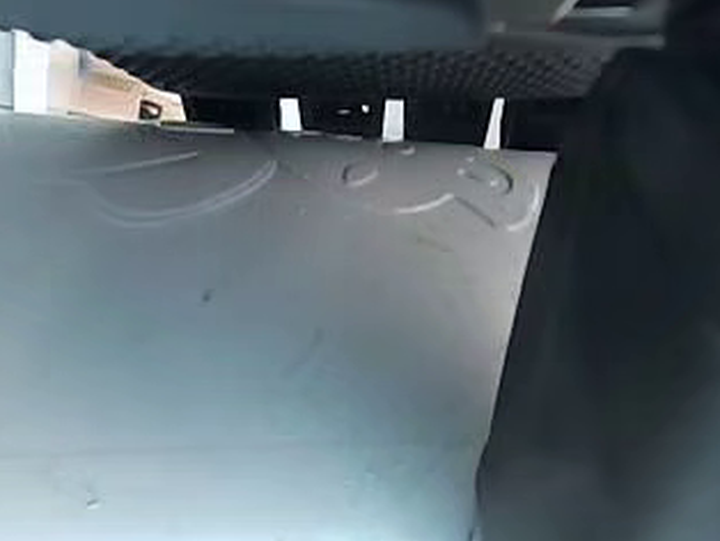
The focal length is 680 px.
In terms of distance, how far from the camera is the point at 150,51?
2.65 inches

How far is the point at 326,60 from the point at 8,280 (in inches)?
1.61

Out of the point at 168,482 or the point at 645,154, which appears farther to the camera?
the point at 168,482

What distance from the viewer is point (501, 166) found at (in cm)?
9.3

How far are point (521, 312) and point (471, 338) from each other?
13mm

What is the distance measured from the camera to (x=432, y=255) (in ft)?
0.268

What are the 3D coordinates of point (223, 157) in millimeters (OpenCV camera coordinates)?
(-17, -14, 85)

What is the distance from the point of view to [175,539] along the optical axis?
7.5 cm

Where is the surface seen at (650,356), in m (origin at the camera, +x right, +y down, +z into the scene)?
(0.020, 0.006, 0.048)

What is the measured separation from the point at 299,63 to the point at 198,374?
0.036 metres

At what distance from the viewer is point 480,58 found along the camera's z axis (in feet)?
0.233

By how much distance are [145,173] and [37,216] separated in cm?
1.3

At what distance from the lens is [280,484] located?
0.075 m

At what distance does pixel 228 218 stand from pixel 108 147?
18mm

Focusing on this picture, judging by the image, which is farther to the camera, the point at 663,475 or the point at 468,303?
the point at 468,303

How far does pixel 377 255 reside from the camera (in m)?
0.081

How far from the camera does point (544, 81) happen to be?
0.079 metres

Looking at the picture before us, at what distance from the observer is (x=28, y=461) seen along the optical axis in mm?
71

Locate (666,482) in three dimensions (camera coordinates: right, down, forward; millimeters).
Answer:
(21, 15, 47)

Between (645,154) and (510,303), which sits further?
(510,303)
